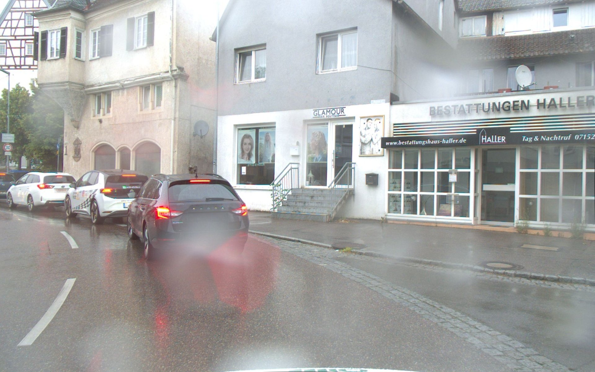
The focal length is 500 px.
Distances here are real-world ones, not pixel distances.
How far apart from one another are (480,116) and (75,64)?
20371 mm

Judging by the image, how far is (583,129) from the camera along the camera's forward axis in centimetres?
1308

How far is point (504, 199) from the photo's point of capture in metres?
18.8

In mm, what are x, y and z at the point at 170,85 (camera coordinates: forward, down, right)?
(22393, -4148, -5880)

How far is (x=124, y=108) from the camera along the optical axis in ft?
80.4

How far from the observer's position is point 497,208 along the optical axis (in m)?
18.7

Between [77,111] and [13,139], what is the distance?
49.5 feet

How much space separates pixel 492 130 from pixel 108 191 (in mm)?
11065

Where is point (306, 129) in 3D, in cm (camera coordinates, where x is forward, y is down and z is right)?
(1821, -185, 15)

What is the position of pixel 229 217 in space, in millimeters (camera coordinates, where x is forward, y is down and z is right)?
(8438, 548, -1237)

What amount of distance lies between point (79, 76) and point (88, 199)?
13.1 metres

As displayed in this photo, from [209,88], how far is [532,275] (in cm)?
1860

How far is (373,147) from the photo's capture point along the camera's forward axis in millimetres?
16514

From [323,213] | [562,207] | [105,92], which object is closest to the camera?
[562,207]

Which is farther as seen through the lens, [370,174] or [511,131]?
[370,174]

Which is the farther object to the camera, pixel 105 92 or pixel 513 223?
pixel 105 92

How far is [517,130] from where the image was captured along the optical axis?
46.6ft

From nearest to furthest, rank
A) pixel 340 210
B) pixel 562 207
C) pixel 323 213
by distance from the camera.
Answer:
pixel 562 207 < pixel 323 213 < pixel 340 210

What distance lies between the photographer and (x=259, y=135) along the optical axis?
19.4 metres

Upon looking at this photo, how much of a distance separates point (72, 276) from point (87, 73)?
68.6ft

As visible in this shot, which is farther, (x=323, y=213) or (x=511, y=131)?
(x=323, y=213)

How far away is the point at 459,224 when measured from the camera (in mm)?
14518

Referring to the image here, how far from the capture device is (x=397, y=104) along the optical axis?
16139mm
